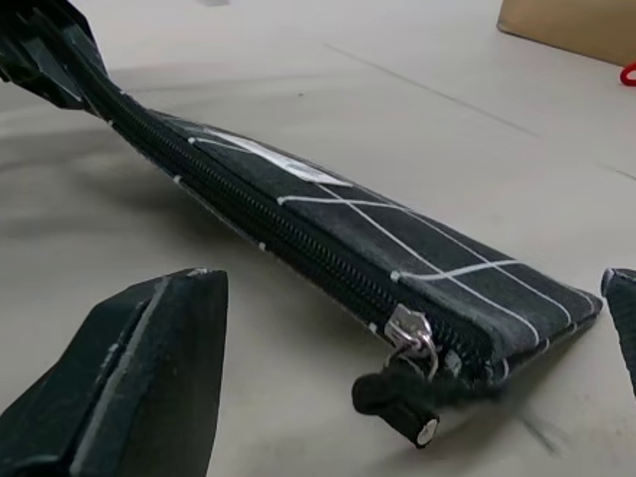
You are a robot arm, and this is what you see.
Q: Let me check the distance from point (362, 304) to point (607, 70).
(1) 18.4 inches (2) 29.5 inches (3) 11.5 inches
A: 1
Q: Checking: how far is point (417, 83) from my camera right now?
(1) 17.1 inches (2) 26.8 inches
A: 1
Q: Next, the distance between point (28, 65) and point (184, 279).
(1) 2.0 inches (2) 6.9 inches (3) 3.0 inches (4) 4.6 inches
A: 2
Q: I want to know how far point (184, 279) is from the camera.
(1) 5.3 inches (2) 8.5 inches (3) 2.1 inches (4) 3.3 inches
A: 4
Q: Give me the depth of point (125, 101).
(1) 7.6 inches (2) 16.3 inches
A: 1
Q: Which one is closer to the lens, point (362, 304) or point (28, 65), in this image?
(1) point (28, 65) (2) point (362, 304)
A: 2
Q: What's the camera's distance to point (607, 70)?
(1) 6.1 inches (2) 8.9 inches (3) 13.1 inches (4) 19.2 inches
A: 4
Q: how far away is point (97, 81) from the camera in this shot
(1) 14.1 inches (2) 4.5 inches (3) 8.0 inches (4) 24.7 inches
A: 3
